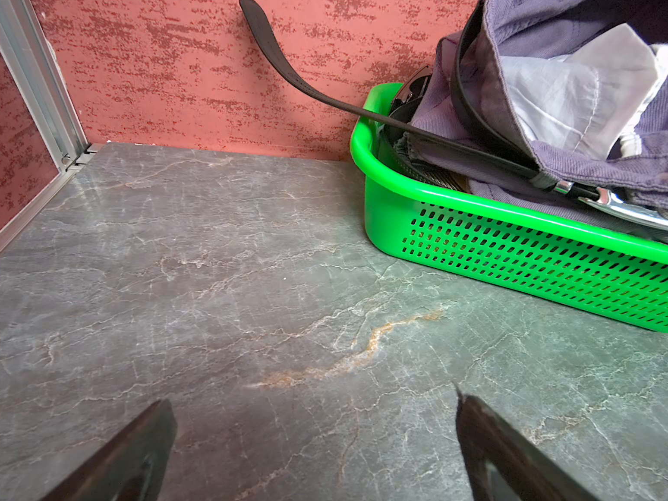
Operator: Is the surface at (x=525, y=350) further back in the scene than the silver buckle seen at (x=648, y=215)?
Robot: Yes
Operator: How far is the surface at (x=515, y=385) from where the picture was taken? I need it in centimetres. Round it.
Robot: Approximately 23 centimetres.
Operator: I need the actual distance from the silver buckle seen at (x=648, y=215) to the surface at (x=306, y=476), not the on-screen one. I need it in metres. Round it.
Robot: Best guess: 0.26 metres.
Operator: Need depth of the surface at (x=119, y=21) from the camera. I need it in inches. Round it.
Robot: Maybe 12 inches.
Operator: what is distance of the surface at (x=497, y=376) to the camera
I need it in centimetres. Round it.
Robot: That's 23 centimetres.
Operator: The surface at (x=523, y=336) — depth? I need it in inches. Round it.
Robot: Its depth is about 10 inches.
